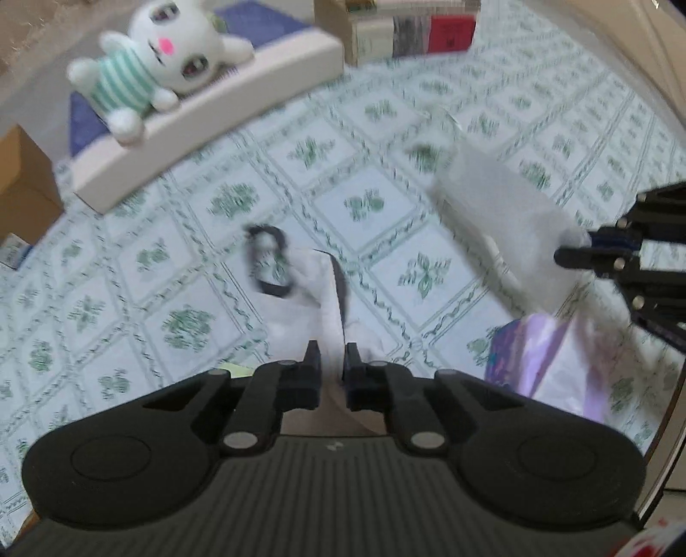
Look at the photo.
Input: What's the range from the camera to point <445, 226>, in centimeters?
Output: 29.5
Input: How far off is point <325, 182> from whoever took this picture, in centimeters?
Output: 31.2
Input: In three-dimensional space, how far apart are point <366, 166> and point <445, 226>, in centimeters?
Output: 10.1
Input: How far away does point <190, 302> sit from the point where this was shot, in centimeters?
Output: 26.9
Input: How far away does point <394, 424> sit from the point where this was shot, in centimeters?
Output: 6.9
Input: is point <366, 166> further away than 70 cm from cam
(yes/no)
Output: no
